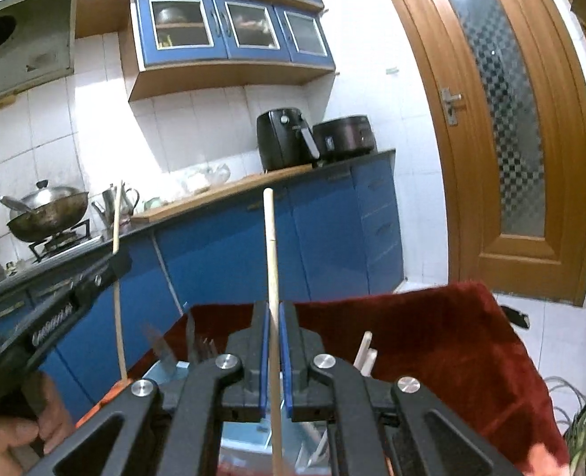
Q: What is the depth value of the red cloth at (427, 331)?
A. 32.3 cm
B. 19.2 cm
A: A
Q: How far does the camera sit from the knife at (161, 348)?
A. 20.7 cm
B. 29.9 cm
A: A
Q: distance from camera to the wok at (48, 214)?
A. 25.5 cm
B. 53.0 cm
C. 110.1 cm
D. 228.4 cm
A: B
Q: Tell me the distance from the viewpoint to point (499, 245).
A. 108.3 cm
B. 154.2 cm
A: A
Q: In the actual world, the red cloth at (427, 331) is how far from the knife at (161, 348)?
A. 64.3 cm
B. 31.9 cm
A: B
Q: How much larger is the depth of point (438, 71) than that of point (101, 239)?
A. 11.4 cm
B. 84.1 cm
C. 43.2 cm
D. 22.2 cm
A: C
